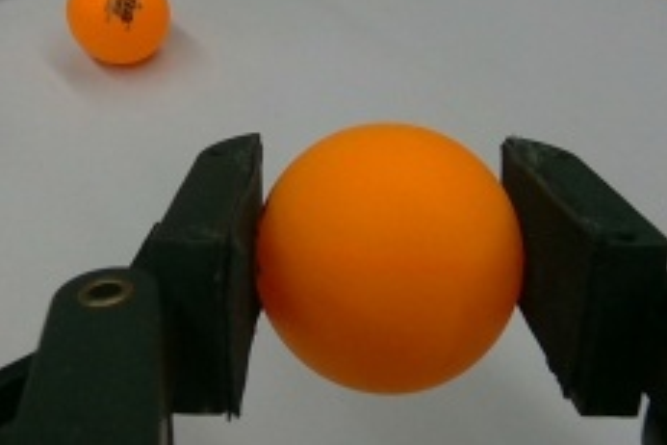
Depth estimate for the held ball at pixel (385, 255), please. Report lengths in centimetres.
Roughly 7.6 centimetres from the viewpoint.
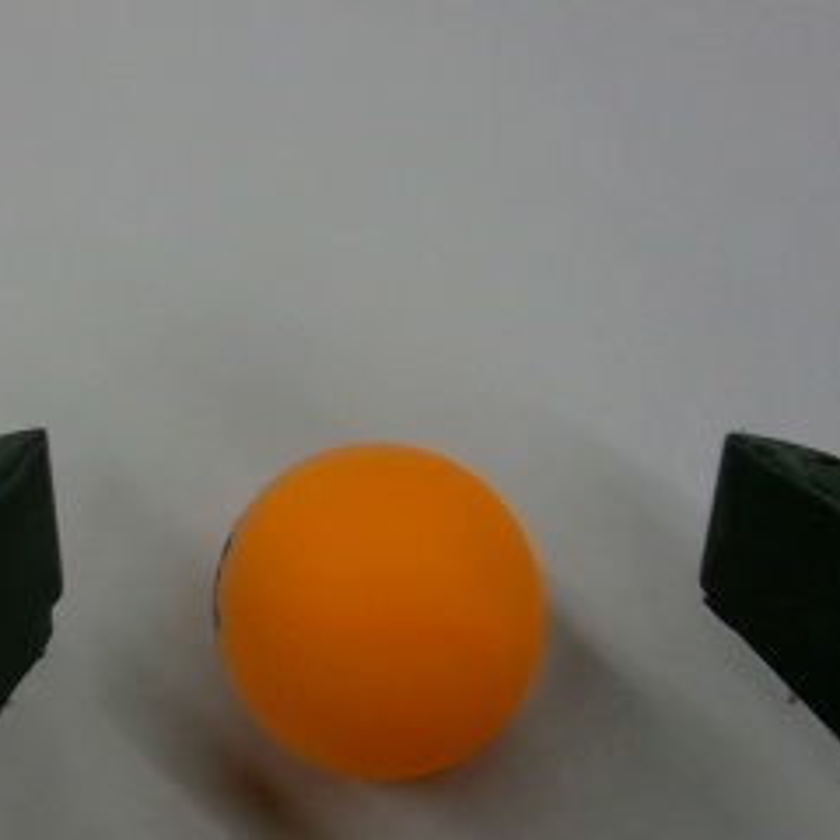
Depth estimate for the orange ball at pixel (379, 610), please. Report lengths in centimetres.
Roughly 8.0 centimetres from the viewpoint.
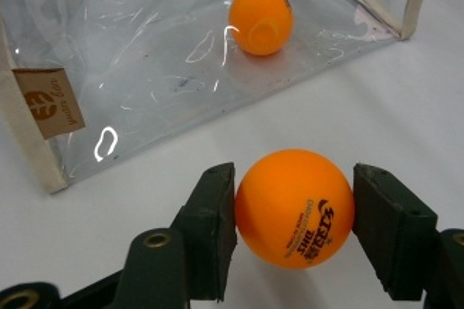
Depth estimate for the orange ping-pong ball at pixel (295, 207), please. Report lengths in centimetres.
Roughly 7.4 centimetres from the viewpoint.
